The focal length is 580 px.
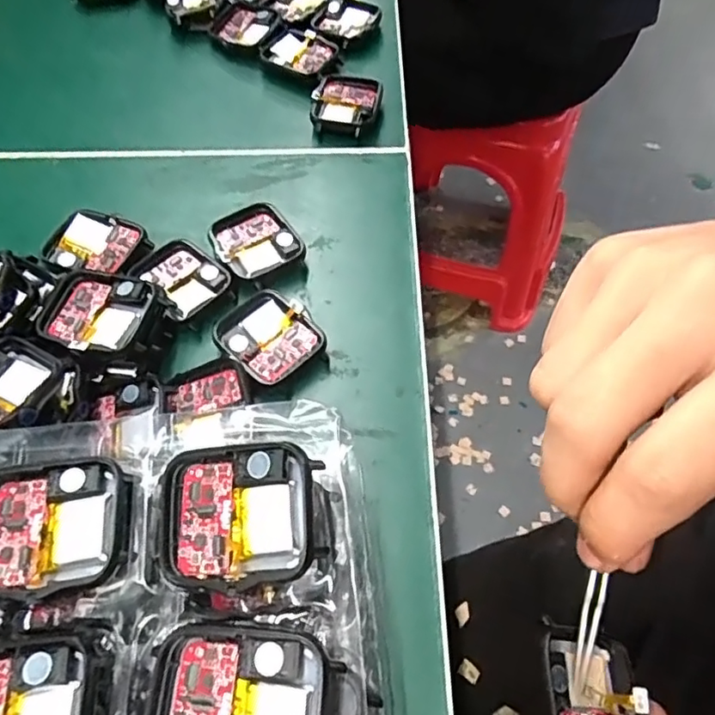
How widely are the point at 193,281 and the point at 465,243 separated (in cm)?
106.1

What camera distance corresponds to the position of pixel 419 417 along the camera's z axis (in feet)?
0.791

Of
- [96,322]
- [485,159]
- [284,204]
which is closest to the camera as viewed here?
[96,322]

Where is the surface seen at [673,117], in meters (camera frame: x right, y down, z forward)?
(0.764, -0.581, 1.404)

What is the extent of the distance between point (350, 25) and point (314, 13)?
0.085 feet

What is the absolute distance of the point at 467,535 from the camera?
90.9cm

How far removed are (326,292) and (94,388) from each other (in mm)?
110

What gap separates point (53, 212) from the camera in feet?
0.997

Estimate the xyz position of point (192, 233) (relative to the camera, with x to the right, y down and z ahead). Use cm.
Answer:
(-8.4, -6.3, 29.6)

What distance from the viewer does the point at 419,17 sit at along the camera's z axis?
674 millimetres

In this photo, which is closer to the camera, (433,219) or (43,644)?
(43,644)

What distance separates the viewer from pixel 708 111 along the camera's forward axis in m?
1.430

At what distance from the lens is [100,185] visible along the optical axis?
12.24 inches

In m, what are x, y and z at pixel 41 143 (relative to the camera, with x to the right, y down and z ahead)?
(-0.181, -0.122, 0.332)

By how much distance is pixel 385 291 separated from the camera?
278 millimetres

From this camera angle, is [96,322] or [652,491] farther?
[96,322]

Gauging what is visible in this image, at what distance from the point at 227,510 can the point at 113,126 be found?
0.277m

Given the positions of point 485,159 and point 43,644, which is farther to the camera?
point 485,159

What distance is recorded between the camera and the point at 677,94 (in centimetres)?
137.4

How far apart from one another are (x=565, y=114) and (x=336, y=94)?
1.955ft

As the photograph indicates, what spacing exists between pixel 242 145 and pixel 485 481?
0.760m

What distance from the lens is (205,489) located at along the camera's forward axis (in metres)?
0.165

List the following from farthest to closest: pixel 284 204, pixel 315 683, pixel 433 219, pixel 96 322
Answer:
pixel 433 219 > pixel 284 204 > pixel 96 322 > pixel 315 683
